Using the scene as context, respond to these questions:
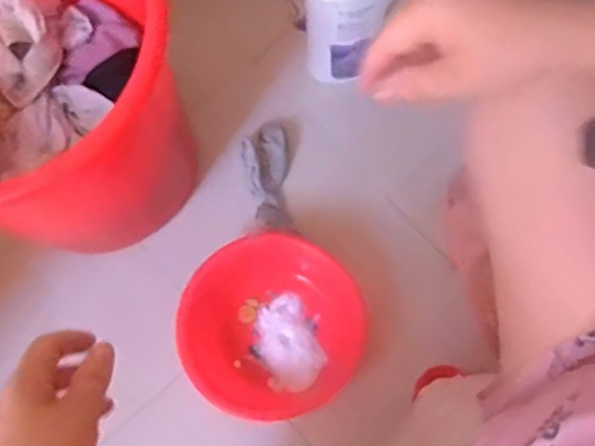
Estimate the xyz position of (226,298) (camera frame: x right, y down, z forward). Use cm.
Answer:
(-8.9, 10.0, 84.5)

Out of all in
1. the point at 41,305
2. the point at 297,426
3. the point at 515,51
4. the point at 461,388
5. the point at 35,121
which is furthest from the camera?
the point at 41,305

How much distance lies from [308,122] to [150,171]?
0.800 feet

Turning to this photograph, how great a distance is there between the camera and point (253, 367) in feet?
2.769

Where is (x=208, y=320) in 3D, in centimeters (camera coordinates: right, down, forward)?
(-11.2, 12.6, 83.4)

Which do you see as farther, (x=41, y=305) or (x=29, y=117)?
(x=41, y=305)

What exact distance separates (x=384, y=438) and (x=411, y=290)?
199 mm

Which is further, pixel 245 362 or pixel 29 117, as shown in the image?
pixel 245 362

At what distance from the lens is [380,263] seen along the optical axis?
2.921 feet

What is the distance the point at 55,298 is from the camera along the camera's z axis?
3.344ft

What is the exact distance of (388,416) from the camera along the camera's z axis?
82.9cm

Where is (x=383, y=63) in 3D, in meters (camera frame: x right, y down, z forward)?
(0.053, -0.097, 0.383)

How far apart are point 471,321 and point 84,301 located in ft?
2.008

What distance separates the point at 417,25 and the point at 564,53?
0.085 meters

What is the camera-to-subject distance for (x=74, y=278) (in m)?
1.044

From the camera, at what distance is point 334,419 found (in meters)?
0.831

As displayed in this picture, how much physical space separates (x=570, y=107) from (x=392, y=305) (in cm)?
47.4

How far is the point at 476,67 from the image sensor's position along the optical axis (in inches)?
14.16

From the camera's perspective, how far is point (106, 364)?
41.6 cm

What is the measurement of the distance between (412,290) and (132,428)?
1.669 ft

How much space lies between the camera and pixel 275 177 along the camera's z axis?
90.3 cm

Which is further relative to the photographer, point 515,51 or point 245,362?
point 245,362

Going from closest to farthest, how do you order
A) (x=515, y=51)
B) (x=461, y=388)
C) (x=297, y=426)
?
(x=515, y=51), (x=461, y=388), (x=297, y=426)
